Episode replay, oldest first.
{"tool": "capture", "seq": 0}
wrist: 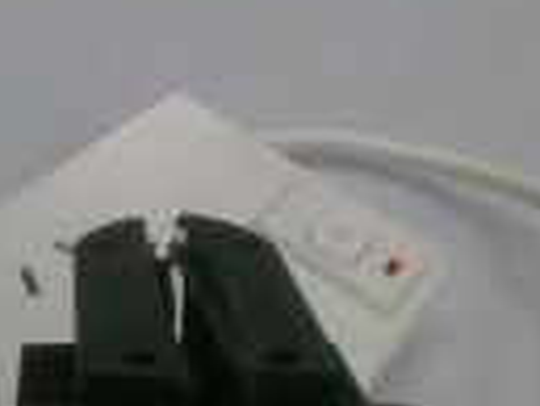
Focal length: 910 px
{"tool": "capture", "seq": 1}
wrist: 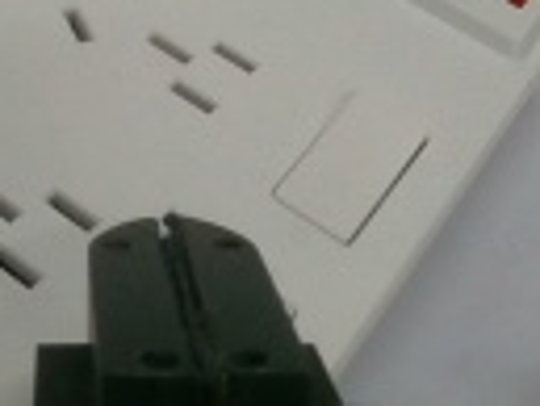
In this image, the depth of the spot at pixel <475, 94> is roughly 0.17 m.
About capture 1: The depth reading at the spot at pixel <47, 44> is 0.15 m.
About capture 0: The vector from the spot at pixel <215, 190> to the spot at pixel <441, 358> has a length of 0.07 m.
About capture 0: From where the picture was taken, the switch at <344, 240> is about 0.22 m away.
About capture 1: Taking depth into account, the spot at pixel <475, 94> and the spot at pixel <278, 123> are 0.04 m apart.
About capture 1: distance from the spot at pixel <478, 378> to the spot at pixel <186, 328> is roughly 0.09 m
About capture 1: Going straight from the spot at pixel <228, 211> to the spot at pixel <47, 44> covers 0.04 m.
